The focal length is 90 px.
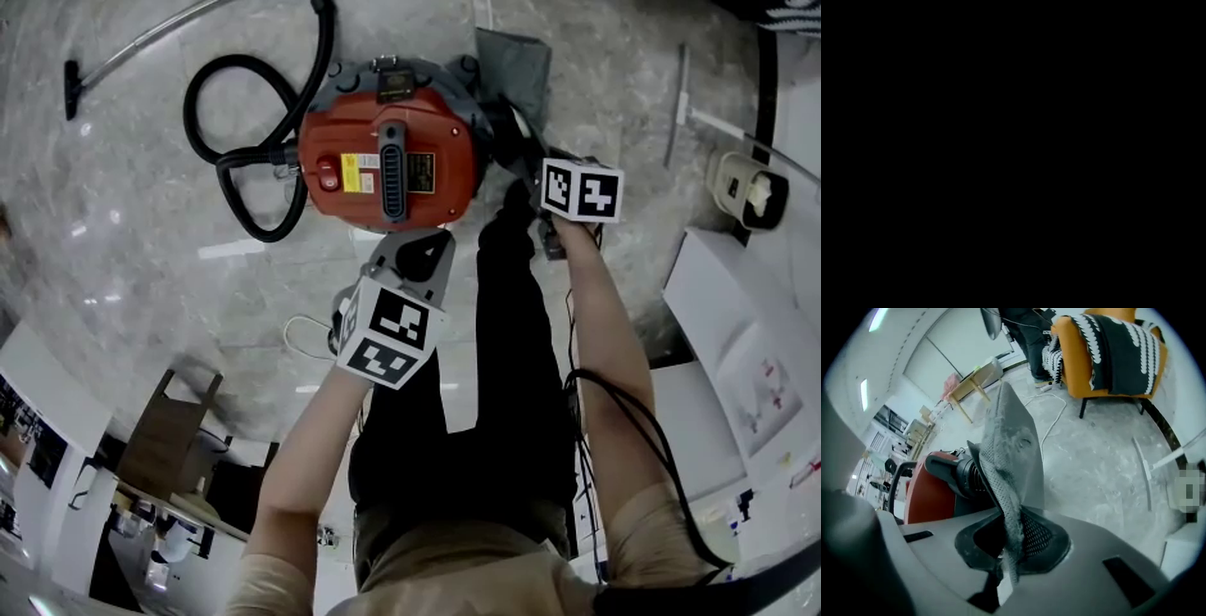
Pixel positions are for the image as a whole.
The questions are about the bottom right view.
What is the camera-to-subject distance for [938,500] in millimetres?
101

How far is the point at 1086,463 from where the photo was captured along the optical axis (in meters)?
0.378

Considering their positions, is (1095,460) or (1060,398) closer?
(1095,460)

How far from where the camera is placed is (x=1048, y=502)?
1.300 ft

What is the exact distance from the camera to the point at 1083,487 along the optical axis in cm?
35.1

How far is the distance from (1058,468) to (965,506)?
1.434ft

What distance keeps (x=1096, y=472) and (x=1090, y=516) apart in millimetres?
203

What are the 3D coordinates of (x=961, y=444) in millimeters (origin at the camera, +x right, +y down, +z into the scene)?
(-622, -226, 997)

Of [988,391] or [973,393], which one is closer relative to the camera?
[988,391]

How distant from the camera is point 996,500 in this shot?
93 mm

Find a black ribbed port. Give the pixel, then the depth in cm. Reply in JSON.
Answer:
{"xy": [965, 476], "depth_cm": 10.7}

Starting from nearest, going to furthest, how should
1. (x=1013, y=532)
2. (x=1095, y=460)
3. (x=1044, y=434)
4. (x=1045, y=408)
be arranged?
(x=1013, y=532) → (x=1095, y=460) → (x=1044, y=434) → (x=1045, y=408)

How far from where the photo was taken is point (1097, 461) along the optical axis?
0.356 m

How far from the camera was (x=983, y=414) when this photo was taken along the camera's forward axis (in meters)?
1.058

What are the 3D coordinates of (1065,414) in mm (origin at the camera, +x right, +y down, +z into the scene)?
(357, -335, 538)

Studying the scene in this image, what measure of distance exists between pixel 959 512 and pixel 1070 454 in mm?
510

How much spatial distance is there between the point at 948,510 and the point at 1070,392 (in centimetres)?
65.4

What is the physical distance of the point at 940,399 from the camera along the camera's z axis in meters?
2.569
